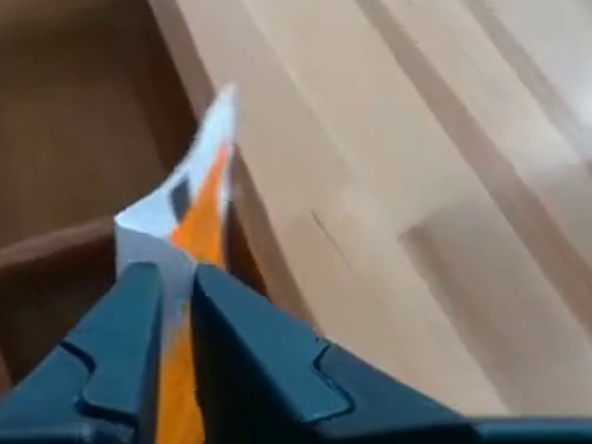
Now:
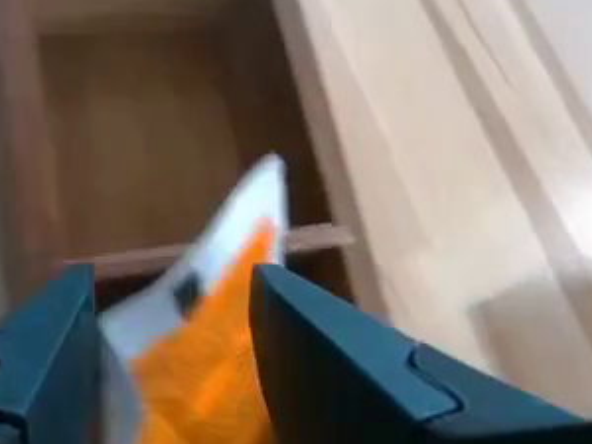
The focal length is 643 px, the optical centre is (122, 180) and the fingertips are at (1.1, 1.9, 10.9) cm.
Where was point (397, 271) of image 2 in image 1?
[323, 210]
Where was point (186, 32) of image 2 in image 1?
[78, 26]
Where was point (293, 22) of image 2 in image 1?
[163, 2]
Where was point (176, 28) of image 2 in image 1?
[66, 25]
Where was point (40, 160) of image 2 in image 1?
out of view
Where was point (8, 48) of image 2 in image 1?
out of view
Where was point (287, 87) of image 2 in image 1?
[166, 64]
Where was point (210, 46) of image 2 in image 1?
[105, 33]
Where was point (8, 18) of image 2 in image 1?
out of view
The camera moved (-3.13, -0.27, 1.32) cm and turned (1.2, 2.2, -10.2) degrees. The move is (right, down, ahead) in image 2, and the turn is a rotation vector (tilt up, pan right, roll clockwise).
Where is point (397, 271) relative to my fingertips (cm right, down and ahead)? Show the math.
Same point in image 1: (323, 210)
Lens distortion: small
With the camera's turn undone = (323, 210) rotated by (-1.2, -2.2, 10.2) degrees = (287, 256)
Disparity in x = 287 - 397 = -110 px
Pixels from centre = 287 - 122 = 165 px
Depth = (focal length × move right - pixels from centre × move ahead) / disparity = (643 × (-3.13) - 165 × 1.32) / (-110) = (-2012.59 - 217.8) / (-110) = -2230.39 / (-110) = 20.3 cm
Right of the camera = (x - centre x) × depth / focal length = (397 - 122) × 20.3 / 643 = 8.7 cm
Down from the camera = (y - centre y) × depth / focal length = (271 - 180) × 20.3 / 643 = 2.9 cm
From the fingertips = (right, down, depth) - fingertips = (8.7, 2.9, 20.3) - (1.1, 1.9, 10.9) = (7.6, 1.0, 9.4) cm
Between the fingers? no
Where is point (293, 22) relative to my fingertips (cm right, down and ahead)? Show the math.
Same point in image 1: (163, 2)
Lens distortion: small
With the camera's turn undone = (163, 2) rotated by (-1.2, -2.2, 10.2) degrees = (168, 25)
Disparity in x = 168 - 293 = -125 px
Pixels from centre = 168 - 122 = 46 px
Depth = (focal length × move right - pixels from centre × move ahead) / disparity = (643 × (-3.13) - 46 × 1.32) / (-125) = (-2012.59 - 60.72) / (-125) = -2073.31 / (-125) = 16.6 cm
Right of the camera = (x - centre x) × depth / focal length = (293 - 122) × 16.6 / 643 = 4.4 cm
Down from the camera = (y - centre y) × depth / focal length = (22 - 180) × 16.6 / 643 = -4.1 cm
From the fingertips = (right, down, depth) - fingertips = (4.4, -4.1, 16.6) - (1.1, 1.9, 10.9) = (3.3, -6.0, 5.7) cm
Between the fingers? no
